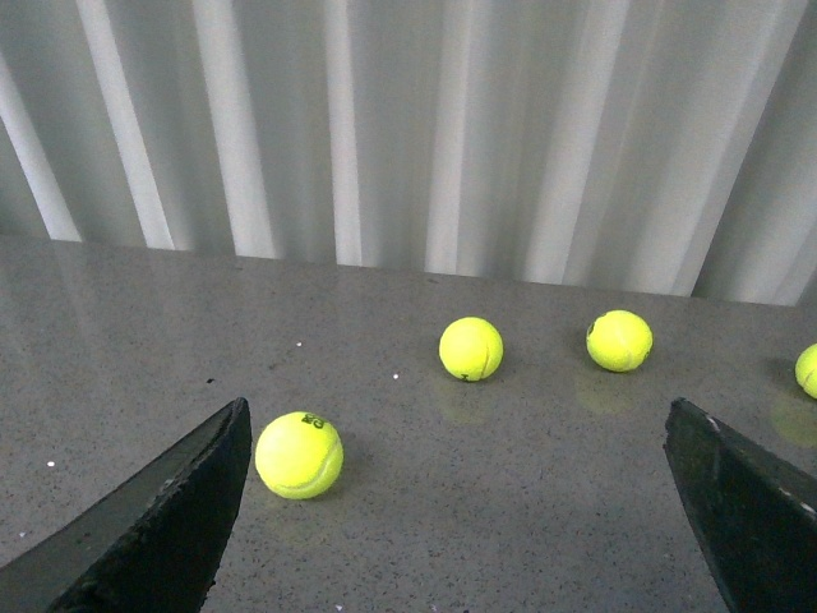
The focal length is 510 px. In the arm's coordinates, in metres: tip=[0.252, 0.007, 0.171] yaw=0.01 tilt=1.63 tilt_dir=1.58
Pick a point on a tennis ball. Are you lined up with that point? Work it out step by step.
Tennis ball: at (299, 450)
Spot straight below the gripper: below the image
Error right in the image ≈ -0.085 m
Error up in the image ≈ 0.215 m
Image right, in the arm's axes = (cos(yaw), sin(yaw)) = (cos(0.01), sin(0.01)) = (1.000, 0.010)
Image up, in the arm's axes = (-sin(yaw), cos(yaw)) = (-0.010, 1.000)
Move = error right * image right + error up * image up = -0.085 * (1.000, 0.010) + 0.215 * (-0.010, 1.000) = (-0.087, 0.214) m
Target = tip + move = (0.252, 0.007) + (-0.087, 0.214) = (0.165, 0.221) m
Distance to move = sqrt((-0.087)^2 + 0.214^2) = 0.231 m
Lined up (within 0.02 m)? 0.231 >= 0.02, so no
